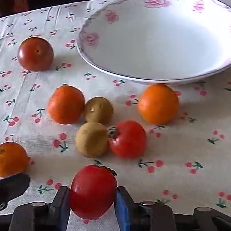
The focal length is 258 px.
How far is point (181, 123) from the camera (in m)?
0.20
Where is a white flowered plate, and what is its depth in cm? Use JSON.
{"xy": [213, 6], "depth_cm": 25.5}
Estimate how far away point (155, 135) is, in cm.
20.2
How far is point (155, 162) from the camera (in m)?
0.19
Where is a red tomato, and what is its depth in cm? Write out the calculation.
Pixel: (92, 191)
Edge pixels: (88, 219), (96, 165)
Size in pixels = √((96 - 88)² + (219 - 165)²) = 55 px
Physical size ≈ 3.1 cm
Distance from the camera = focal length · physical size / size in pixels = 258 · 3.1 / 55 = 14.5 cm
